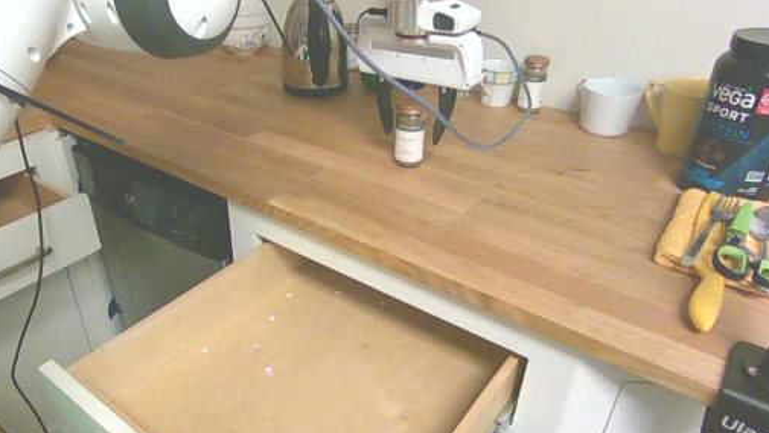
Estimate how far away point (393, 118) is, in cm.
94.9
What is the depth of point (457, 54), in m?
0.81
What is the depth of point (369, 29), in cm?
88.5
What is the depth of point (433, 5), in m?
0.79
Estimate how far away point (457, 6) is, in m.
0.80
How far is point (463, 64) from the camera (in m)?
0.81
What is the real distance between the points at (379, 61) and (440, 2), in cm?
13.2
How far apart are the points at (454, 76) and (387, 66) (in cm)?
11.2
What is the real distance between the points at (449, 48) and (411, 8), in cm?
7.6
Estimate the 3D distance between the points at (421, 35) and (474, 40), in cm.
7.5
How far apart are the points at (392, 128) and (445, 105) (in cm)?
11.3
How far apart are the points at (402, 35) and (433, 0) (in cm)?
6.5
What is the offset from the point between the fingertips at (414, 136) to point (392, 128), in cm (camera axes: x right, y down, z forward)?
-3.4, -1.5, 1.7
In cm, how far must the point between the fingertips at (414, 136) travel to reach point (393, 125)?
4.1
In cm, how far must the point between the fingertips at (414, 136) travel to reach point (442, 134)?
5.1
